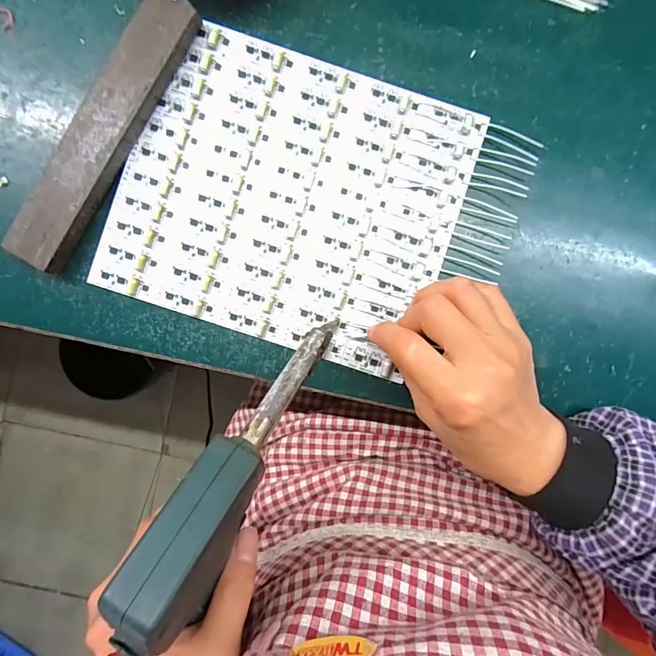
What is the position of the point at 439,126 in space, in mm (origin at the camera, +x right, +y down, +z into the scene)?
(78, -141, 282)

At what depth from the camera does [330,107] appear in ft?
0.918

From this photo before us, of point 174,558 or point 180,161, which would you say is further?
point 180,161

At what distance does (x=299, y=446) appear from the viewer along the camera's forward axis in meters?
0.361

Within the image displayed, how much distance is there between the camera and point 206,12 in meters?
0.277

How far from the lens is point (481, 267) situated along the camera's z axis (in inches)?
11.21

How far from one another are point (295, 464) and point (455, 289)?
0.755ft

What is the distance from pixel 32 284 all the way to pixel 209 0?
23.4 cm

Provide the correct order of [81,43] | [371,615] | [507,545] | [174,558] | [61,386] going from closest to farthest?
[174,558] → [371,615] → [81,43] → [507,545] → [61,386]

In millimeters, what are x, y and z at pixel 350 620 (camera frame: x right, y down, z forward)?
(12, 155, 212)

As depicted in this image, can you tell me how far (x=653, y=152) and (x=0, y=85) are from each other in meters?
0.459

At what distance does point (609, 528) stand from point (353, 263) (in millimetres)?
220

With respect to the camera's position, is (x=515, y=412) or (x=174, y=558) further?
(x=515, y=412)

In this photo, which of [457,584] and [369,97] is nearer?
[457,584]

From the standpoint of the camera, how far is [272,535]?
0.333 metres

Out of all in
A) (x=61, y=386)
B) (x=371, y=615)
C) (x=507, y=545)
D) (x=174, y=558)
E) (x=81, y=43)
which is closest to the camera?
(x=174, y=558)

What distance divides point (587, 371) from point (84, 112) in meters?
0.388

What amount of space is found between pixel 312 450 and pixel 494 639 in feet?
0.660

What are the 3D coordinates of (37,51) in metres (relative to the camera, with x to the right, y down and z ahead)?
(-0.202, -0.192, 0.279)

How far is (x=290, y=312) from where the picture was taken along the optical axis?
11.19 inches

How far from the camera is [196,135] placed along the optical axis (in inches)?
11.06

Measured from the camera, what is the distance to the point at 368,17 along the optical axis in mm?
281

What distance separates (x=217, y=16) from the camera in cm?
27.8
